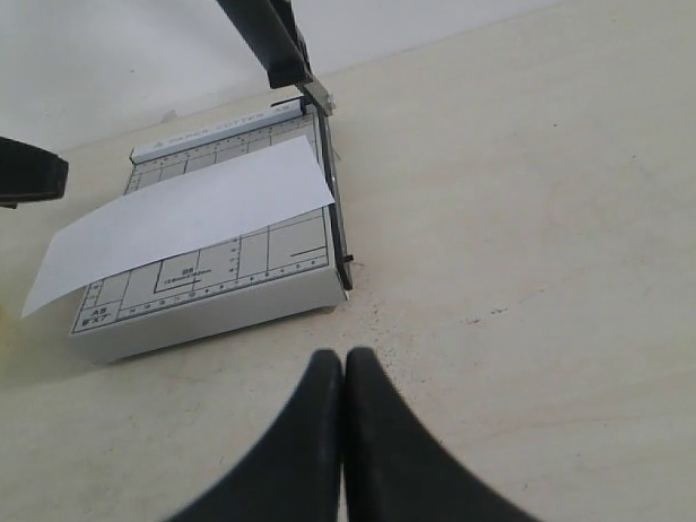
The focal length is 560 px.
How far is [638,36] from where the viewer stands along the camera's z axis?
1.653ft

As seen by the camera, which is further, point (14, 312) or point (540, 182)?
point (14, 312)

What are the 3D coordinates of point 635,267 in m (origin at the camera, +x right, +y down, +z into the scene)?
(0.165, 0.003, 0.324)

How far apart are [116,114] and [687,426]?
617 millimetres

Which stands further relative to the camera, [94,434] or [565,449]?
[94,434]

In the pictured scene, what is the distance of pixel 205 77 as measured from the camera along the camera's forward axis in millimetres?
615

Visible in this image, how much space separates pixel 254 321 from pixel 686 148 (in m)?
0.315

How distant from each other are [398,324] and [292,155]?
0.178m

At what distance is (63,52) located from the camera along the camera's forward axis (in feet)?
1.915

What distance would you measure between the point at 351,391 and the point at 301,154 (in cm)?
36.3

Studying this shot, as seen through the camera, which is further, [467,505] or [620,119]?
[620,119]

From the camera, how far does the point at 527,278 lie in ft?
1.115

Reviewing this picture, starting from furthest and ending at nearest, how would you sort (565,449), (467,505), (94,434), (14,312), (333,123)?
(333,123) → (14,312) → (94,434) → (565,449) → (467,505)

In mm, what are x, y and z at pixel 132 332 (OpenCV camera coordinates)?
(-139, 46, 363)

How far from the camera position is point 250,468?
74 millimetres

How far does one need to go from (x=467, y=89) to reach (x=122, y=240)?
33.2 cm

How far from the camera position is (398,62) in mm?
601

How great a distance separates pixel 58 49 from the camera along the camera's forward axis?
58.0cm

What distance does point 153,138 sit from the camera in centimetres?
63.3

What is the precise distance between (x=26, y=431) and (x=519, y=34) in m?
0.555

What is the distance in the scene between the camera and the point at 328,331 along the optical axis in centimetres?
35.5

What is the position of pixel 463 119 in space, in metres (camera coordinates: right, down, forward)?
(0.101, -0.124, 0.485)

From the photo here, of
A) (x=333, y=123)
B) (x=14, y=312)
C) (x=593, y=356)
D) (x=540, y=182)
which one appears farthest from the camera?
(x=333, y=123)
